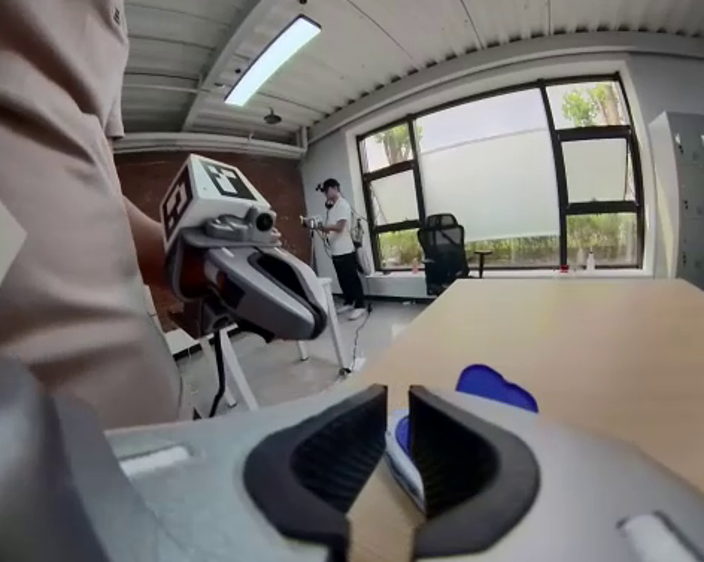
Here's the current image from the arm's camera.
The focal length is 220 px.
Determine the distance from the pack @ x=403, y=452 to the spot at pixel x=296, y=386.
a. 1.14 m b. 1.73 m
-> b
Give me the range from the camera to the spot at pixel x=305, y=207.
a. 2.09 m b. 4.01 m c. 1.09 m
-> b
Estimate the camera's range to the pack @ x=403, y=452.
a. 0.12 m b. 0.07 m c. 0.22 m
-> c
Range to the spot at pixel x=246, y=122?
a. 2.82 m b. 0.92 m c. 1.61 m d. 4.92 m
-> a
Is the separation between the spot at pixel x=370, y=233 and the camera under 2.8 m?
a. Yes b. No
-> b
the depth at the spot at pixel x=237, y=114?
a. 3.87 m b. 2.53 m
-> b
